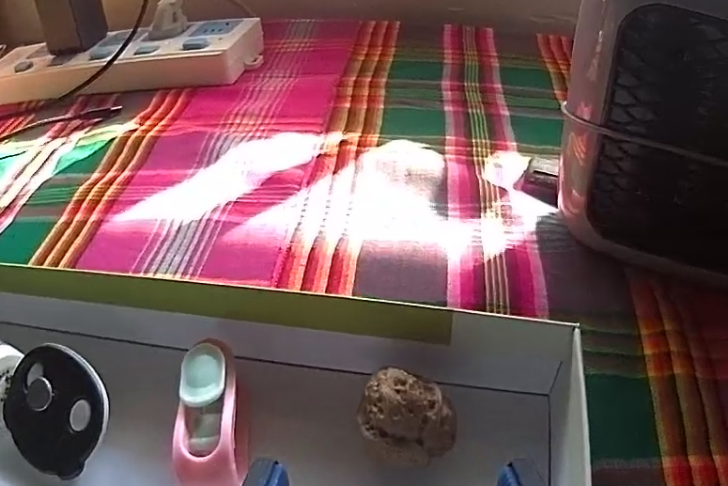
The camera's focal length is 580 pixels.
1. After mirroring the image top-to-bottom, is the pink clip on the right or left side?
left
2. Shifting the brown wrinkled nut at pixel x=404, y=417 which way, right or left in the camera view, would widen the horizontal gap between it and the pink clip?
right
